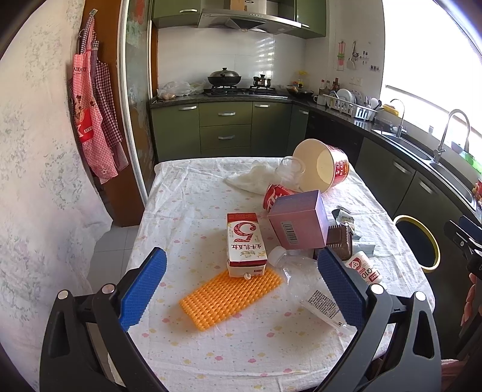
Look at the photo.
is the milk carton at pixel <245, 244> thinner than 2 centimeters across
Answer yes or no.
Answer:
No.
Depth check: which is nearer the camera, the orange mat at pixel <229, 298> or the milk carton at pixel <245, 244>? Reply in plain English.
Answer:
Comparing the orange mat at pixel <229, 298> and the milk carton at pixel <245, 244>, the smaller distance from the camera belongs to the orange mat.
